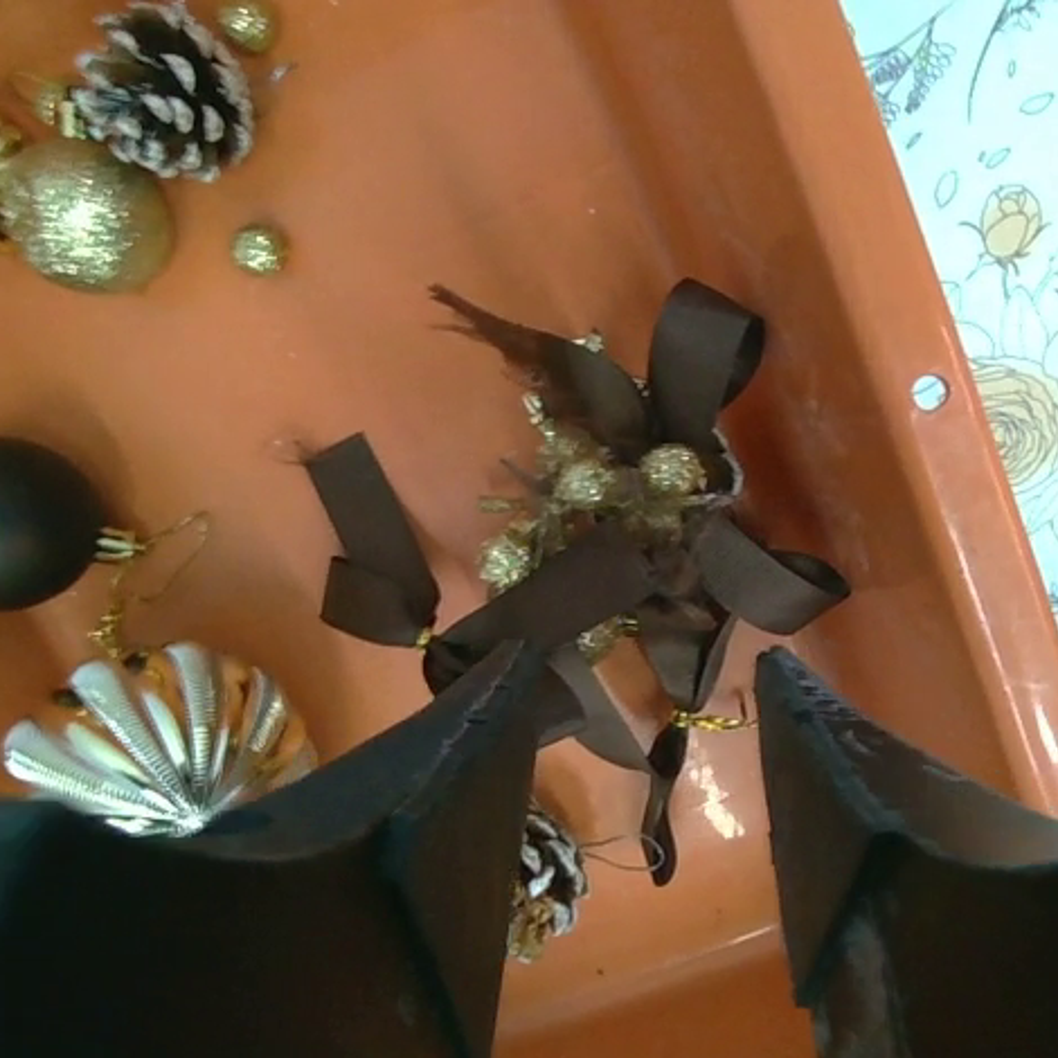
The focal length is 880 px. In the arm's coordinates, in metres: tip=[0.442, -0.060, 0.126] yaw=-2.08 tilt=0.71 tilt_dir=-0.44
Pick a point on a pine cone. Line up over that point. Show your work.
Pine cone: at (169, 91)
Spot straight below the gripper: (657, 608)
Gap right in the image ≈ -0.120 m
Gap up in the image ≈ 0.115 m
Image right, in the arm's axes = (cos(yaw), sin(yaw)) = (cos(-2.08), sin(-2.08)) = (-0.487, -0.873)
Image up, in the arm's axes = (-sin(yaw), cos(yaw)) = (0.873, -0.487)
Move = gap right × image right + gap up × image up = -0.120 × (-0.487, -0.873) + 0.115 × (0.873, -0.487) = (0.159, 0.049) m
New position = tip + move = (0.442, -0.060) + (0.159, 0.049) = (0.601, -0.011) m
Length of the move = √(0.159² + 0.049²) = 0.166 m
Lined up before the move (within 0.02 m)? 0.166 ≥ 0.02, so no
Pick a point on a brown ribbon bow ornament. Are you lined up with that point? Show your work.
Brown ribbon bow ornament: at (633, 496)
Spot straight below the gripper: (657, 608)
Gap right in the image ≈ -0.005 m
Gap up in the image ≈ 0.023 m
Image right, in the arm's axes = (cos(yaw), sin(yaw)) = (cos(-2.08), sin(-2.08)) = (-0.487, -0.873)
Image up, in the arm's axes = (-sin(yaw), cos(yaw)) = (0.873, -0.487)
Move = gap right × image right + gap up × image up = -0.005 × (-0.487, -0.873) + 0.023 × (0.873, -0.487) = (0.023, -0.007) m
New position = tip + move = (0.442, -0.060) + (0.023, -0.007) = (0.465, -0.067) m
Length of the move = √(0.023² + (-0.007)²) = 0.024 m
Lined up (within 0.02 m)? 0.024 ≥ 0.02, so no
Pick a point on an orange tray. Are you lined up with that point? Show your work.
Orange tray: at (879, 336)
Spot straight below the gripper: (657, 608)
Gap right in the image ≈ 0.037 m
Gap up in the image ≈ 0.055 m
Image right, in the arm's axes = (cos(yaw), sin(yaw)) = (cos(-2.08), sin(-2.08)) = (-0.487, -0.873)
Image up, in the arm's axes = (-sin(yaw), cos(yaw)) = (0.873, -0.487)
Move = gap right × image right + gap up × image up = 0.037 × (-0.487, -0.873) + 0.055 × (0.873, -0.487) = (0.030, -0.059) m
New position = tip + move = (0.442, -0.060) + (0.030, -0.059) = (0.472, -0.119) m
Length of the move = √(0.030² + (-0.059)²) = 0.066 m
Lined up (within 0.02 m)? 0.066 ≥ 0.02, so no
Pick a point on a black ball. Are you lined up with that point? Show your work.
Black ball: at (1, 521)
Spot straight below the gripper: (657, 608)
Gap right in the image ≈ -0.169 m
Gap up in the image ≈ 0.011 m
Image right, in the arm's axes = (cos(yaw), sin(yaw)) = (cos(-2.08), sin(-2.08)) = (-0.487, -0.873)
Image up, in the arm's axes = (-sin(yaw), cos(yaw)) = (0.873, -0.487)
Move = gap right × image right + gap up × image up = -0.169 × (-0.487, -0.873) + 0.011 × (0.873, -0.487) = (0.092, 0.142) m
New position = tip + move = (0.442, -0.060) + (0.092, 0.142) = (0.534, 0.082) m
Length of the move = √(0.092² + 0.142²) = 0.169 m
Lined up (within 0.02 m)? 0.169 ≥ 0.02, so no
